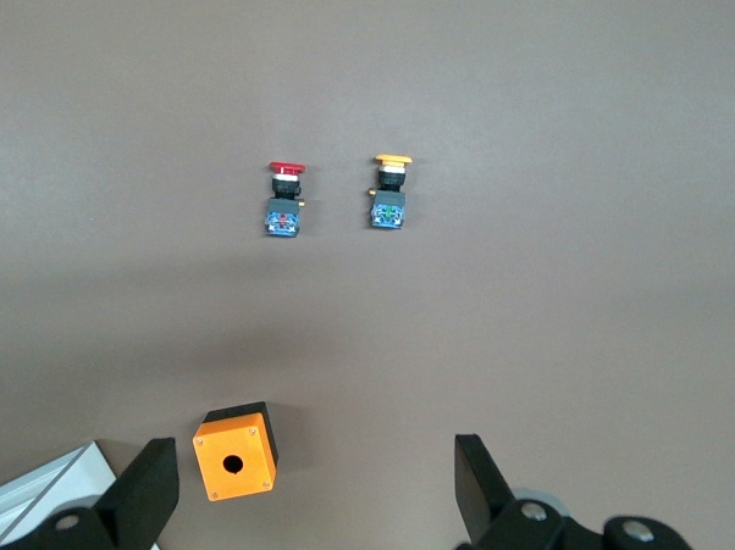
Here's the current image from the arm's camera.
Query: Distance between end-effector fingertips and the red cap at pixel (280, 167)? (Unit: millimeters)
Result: 374 mm.
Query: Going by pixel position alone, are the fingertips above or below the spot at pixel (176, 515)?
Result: Above.
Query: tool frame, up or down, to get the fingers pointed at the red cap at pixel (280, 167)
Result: Up.
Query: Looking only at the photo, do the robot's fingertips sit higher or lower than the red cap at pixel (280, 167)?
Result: Lower.
